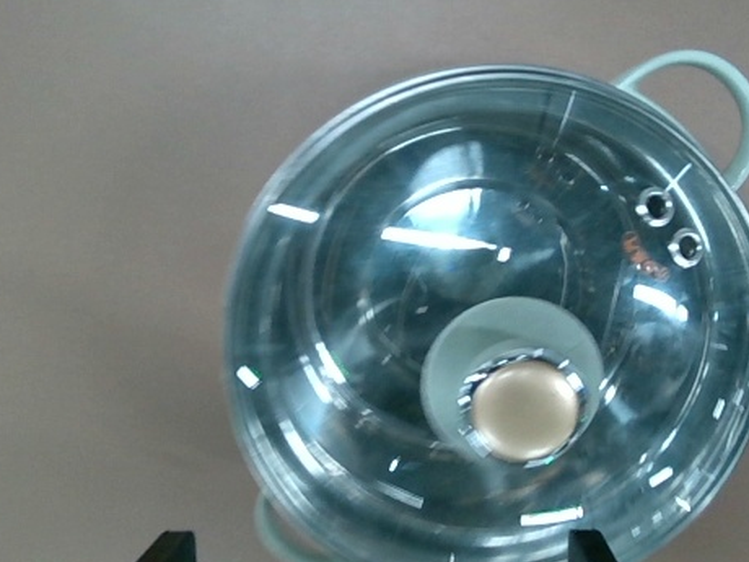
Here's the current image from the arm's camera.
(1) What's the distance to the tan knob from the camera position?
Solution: 21.9 centimeters.
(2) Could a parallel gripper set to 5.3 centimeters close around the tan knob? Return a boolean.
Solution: True
